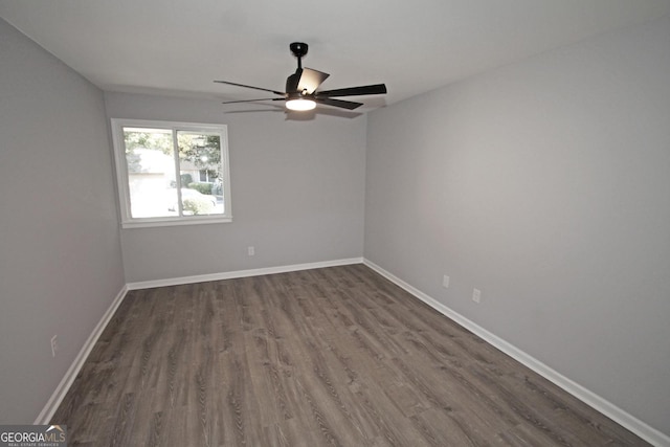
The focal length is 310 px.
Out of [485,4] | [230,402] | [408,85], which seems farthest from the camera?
[408,85]

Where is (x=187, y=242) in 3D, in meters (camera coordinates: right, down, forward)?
(-2.03, 0.26, 4.23)

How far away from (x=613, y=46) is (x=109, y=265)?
4783 millimetres

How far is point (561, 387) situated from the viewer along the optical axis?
2.32 m

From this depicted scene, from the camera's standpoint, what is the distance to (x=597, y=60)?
2.01 metres

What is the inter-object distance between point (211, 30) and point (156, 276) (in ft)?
10.9

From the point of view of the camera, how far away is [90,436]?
185 centimetres

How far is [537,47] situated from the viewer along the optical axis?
224 centimetres

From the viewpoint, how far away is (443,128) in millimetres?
3348

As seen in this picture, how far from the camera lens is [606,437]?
1.90 m

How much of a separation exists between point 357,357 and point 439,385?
694 mm

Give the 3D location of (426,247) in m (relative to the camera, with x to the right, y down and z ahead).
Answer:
(1.12, 0.29, 3.75)

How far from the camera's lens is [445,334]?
10.1ft

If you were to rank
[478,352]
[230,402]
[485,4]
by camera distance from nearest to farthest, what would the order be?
[485,4]
[230,402]
[478,352]

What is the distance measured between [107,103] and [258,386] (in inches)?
142

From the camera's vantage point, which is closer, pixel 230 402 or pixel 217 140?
pixel 230 402

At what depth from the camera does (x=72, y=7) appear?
5.61ft

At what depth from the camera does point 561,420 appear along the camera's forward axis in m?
2.02

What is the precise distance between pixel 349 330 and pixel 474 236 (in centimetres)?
158

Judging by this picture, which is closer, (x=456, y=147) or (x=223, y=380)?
(x=223, y=380)

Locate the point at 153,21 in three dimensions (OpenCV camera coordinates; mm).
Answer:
(-1111, -1235, 1873)

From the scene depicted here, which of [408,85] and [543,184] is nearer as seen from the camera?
[543,184]

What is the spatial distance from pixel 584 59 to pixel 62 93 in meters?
3.94
